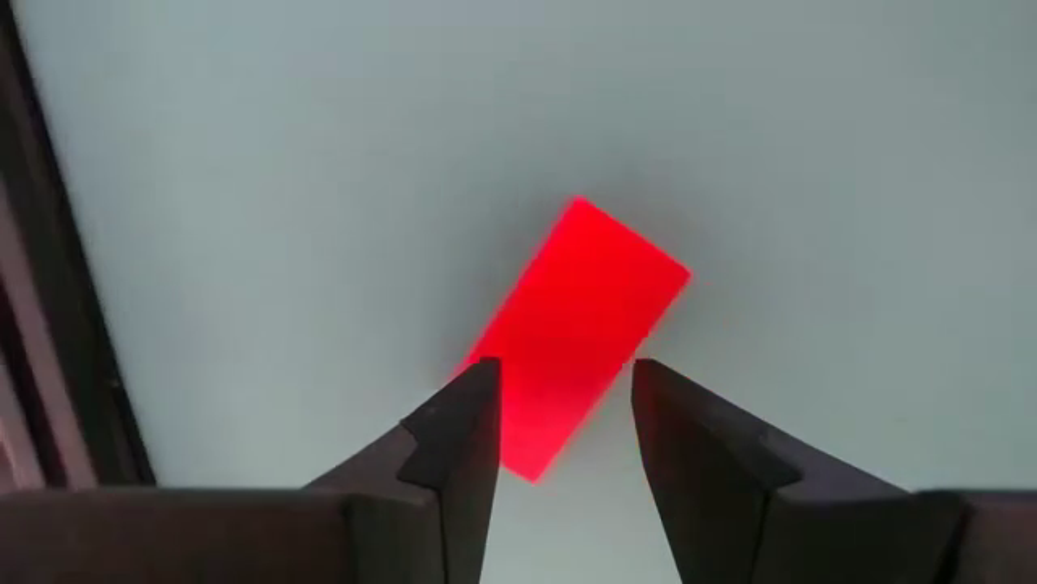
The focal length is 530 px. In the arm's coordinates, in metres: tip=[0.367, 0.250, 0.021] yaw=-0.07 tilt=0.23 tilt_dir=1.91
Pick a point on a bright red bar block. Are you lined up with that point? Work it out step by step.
Bright red bar block: pixel (600, 284)
Where the gripper would land: (571, 387)
Error right in the image ≈ 0.006 m
Error up in the image ≈ 0.021 m
Image right, in the arm's axes = (cos(yaw), sin(yaw)) = (cos(-0.07), sin(-0.07)) = (0.998, -0.070)
Image up, in the arm's axes = (-sin(yaw), cos(yaw)) = (0.070, 0.998)
Move = error right * image right + error up * image up = 0.006 * (0.998, -0.070) + 0.021 * (0.070, 0.998) = (0.007, 0.021) m
Goal = tip + move = (0.367, 0.250) + (0.007, 0.021) = (0.374, 0.271) m
Distance to move = sqrt(0.007^2 + 0.021^2) = 0.022 m
Lined up (within 0.02 m)? 0.022 >= 0.02, so no
